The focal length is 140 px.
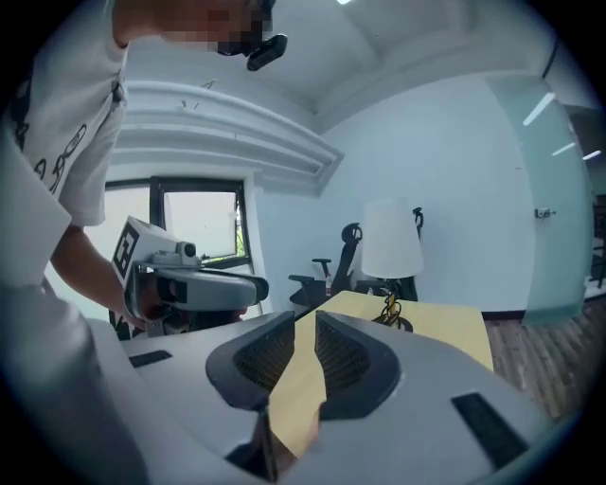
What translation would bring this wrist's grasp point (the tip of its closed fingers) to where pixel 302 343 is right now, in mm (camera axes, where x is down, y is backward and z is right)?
(256, -276, 3)

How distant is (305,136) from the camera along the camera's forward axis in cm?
119.4

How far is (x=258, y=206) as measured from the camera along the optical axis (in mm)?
1319

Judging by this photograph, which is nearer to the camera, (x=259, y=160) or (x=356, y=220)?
(x=259, y=160)

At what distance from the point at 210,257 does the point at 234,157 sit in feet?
3.540

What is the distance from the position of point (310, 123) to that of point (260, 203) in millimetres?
1562

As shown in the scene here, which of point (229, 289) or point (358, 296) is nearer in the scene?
point (229, 289)

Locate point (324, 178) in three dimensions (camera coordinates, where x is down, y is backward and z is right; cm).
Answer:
(-86.1, -185.0, 27.8)

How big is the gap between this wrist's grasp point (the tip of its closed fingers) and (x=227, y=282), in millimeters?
59

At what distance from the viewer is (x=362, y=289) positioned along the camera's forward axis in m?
1.090

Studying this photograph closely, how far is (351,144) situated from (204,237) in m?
1.996

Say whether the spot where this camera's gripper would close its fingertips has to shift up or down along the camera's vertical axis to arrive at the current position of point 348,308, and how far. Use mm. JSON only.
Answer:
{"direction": "down", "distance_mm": 215}

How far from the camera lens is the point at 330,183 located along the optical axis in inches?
70.22

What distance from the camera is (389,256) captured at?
0.271m

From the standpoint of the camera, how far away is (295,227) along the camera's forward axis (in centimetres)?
164.9

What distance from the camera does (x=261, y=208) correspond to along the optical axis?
134.6 centimetres

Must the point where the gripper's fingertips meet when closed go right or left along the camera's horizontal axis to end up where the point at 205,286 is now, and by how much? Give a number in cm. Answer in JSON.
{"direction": "left", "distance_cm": 7.3}

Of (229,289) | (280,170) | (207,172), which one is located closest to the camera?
(229,289)

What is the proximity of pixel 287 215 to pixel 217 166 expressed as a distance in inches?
33.95

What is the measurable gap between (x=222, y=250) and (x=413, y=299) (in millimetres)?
1931

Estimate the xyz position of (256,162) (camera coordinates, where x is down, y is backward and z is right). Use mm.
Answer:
(-825, -1343, -496)

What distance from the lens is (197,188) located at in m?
1.164

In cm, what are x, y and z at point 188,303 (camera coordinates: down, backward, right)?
(5.1, -9.3, -9.4)

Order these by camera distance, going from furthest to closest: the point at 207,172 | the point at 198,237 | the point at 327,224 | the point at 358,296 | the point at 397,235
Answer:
1. the point at 327,224
2. the point at 198,237
3. the point at 207,172
4. the point at 358,296
5. the point at 397,235

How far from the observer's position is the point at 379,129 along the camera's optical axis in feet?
3.959

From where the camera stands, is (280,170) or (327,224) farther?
(327,224)

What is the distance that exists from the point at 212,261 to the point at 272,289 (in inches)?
26.13
